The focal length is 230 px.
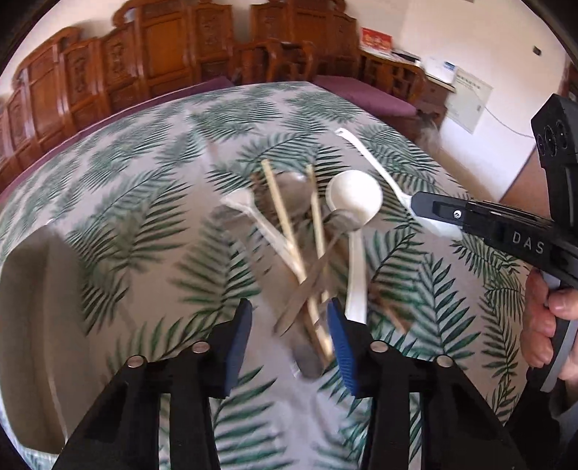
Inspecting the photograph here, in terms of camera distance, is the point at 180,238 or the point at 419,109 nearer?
the point at 180,238

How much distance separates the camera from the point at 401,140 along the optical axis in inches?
14.28

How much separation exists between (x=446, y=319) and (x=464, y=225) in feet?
0.321

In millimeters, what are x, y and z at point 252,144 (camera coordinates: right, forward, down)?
(-51, 295, -126)

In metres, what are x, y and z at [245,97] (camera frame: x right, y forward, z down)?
(-0.095, 0.431, -0.306)

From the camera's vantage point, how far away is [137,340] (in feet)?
0.425

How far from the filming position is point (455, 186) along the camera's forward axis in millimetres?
294

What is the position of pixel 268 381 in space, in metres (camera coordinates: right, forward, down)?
(-0.014, 0.126, 0.095)

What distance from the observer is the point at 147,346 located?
129 millimetres

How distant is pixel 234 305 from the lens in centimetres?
15.8

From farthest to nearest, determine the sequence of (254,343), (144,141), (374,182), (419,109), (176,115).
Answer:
(419,109)
(176,115)
(144,141)
(374,182)
(254,343)

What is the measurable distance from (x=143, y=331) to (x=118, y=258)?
0.082 metres

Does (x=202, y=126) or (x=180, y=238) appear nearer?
(x=180, y=238)

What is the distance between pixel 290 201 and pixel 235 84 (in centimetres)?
93.7

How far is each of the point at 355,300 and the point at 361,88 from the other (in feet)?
3.726

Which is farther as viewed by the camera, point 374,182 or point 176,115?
point 176,115

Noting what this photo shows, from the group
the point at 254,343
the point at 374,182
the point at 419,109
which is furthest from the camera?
the point at 419,109

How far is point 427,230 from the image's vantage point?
0.222 m

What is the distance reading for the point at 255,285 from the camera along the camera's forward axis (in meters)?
0.169

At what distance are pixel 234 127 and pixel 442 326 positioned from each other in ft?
1.241

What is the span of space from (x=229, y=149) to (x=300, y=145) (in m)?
0.099

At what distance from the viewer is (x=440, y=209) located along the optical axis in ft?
0.434

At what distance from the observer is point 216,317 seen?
0.495 ft
